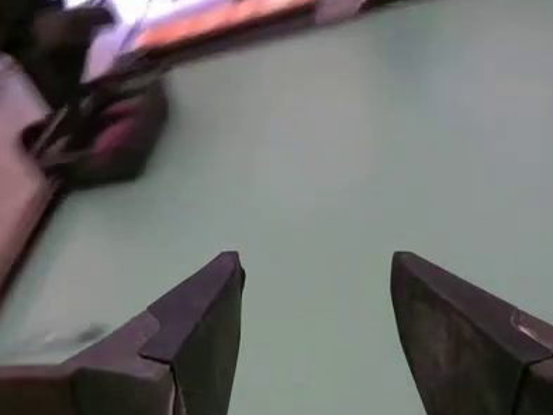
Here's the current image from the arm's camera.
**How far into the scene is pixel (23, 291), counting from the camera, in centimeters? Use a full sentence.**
The camera sees pixel (23, 291) at a depth of 39.5 cm.

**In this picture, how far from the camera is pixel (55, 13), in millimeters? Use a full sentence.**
The distance from the camera to pixel (55, 13) is 371 mm.

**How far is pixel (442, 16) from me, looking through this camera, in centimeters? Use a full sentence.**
In camera coordinates, pixel (442, 16) has a depth of 48.3 cm.

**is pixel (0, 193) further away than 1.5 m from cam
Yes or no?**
Yes.

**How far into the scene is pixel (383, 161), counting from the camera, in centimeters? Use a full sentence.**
The depth of pixel (383, 161) is 36.1 cm.

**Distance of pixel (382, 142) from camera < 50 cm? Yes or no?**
Yes.

